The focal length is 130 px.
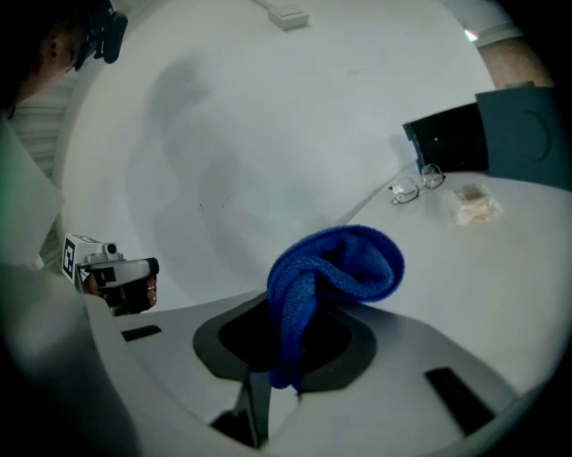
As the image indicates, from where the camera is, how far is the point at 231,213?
34.9cm

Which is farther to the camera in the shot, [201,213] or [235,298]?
[235,298]

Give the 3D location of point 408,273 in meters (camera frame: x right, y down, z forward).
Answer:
(0.136, 0.052, 0.116)

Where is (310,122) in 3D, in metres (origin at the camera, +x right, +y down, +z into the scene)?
(0.056, -0.250, 0.274)

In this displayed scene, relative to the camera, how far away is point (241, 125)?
271 millimetres

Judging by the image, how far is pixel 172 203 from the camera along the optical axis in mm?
329

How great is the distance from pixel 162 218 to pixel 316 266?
0.499 m

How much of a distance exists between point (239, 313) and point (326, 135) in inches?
14.57

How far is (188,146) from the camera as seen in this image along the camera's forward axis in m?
0.278

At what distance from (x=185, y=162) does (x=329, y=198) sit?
0.400 metres

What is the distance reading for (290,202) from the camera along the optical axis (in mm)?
344

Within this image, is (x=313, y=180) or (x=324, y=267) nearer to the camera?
(x=324, y=267)

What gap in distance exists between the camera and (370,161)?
0.306 metres

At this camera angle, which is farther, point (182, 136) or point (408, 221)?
point (182, 136)

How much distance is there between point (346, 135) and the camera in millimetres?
284

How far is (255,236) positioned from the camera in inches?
14.78

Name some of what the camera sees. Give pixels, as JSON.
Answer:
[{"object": "blue cloth", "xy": [340, 269]}]

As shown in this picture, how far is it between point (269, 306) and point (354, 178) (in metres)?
0.357
